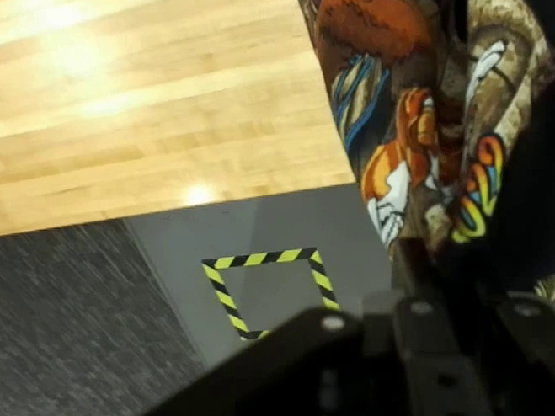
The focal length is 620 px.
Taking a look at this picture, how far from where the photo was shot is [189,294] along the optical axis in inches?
100.09

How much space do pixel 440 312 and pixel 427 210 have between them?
44mm

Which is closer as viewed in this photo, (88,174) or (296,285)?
(88,174)

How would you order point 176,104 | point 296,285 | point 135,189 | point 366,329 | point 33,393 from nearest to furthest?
point 366,329, point 176,104, point 135,189, point 296,285, point 33,393

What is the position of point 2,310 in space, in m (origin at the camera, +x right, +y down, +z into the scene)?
(-1.212, 0.456, 2.856)

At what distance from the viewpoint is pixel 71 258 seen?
256.5 cm

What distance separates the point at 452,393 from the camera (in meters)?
0.090

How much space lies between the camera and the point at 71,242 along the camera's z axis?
2512 millimetres

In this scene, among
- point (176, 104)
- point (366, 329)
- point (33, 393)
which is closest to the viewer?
point (366, 329)

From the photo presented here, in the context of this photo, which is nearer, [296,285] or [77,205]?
[77,205]

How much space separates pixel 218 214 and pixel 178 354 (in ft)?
2.820

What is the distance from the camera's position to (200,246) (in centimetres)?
236.7

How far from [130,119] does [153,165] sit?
77 millimetres

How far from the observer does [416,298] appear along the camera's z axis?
128 mm

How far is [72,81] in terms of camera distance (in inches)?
34.49

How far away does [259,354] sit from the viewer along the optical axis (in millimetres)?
108

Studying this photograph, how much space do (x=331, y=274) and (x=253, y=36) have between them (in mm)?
1594

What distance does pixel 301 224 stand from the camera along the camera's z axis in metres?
2.179

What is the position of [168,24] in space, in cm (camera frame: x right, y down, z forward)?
(-13.6, -23.0, 79.5)

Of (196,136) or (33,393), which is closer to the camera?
(196,136)

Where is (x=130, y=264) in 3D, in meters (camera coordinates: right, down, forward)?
(-0.581, 0.224, 2.513)

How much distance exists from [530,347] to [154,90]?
797 mm

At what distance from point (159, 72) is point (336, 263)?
1509 millimetres
